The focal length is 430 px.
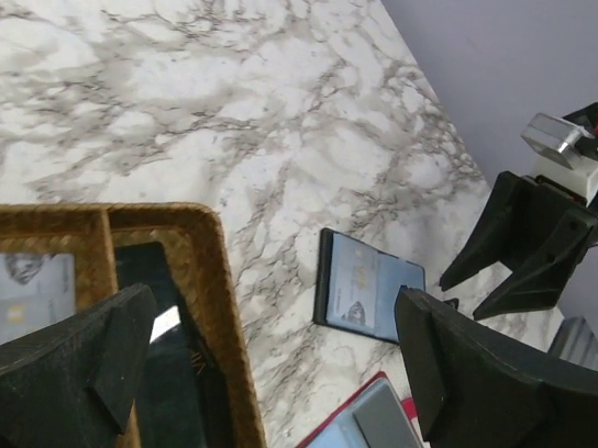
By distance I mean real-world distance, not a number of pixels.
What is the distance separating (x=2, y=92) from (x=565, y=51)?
2.189ft

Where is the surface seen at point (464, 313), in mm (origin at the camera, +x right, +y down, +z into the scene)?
(216, 117, 559)

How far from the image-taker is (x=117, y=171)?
1.166 ft

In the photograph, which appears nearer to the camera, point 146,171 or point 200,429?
point 200,429

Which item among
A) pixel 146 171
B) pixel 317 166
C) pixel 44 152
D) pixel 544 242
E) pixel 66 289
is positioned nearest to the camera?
pixel 66 289

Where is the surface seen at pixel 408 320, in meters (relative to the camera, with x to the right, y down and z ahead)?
(0.035, 0.031, 0.137)

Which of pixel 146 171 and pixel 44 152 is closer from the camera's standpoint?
pixel 44 152

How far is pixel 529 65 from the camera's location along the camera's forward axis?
635 millimetres

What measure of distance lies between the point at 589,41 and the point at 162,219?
1.967ft

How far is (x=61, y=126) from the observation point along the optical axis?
34.1 cm

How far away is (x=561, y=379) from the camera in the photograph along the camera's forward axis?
7.0cm

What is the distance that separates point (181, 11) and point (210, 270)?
0.287 m

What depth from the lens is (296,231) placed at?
0.443 metres

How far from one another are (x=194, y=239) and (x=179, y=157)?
0.084m

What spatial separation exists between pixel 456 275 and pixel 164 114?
31.7cm

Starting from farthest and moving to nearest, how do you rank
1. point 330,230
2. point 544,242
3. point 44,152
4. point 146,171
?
point 330,230, point 544,242, point 146,171, point 44,152

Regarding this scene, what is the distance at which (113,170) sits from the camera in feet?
1.161

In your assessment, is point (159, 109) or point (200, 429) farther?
point (159, 109)

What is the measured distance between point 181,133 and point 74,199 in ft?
0.390

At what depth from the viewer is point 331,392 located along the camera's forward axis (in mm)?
402

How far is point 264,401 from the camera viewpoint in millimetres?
360

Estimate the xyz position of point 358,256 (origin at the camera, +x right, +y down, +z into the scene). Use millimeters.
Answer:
(65, 35, 467)

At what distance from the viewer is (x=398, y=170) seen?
22.77 inches
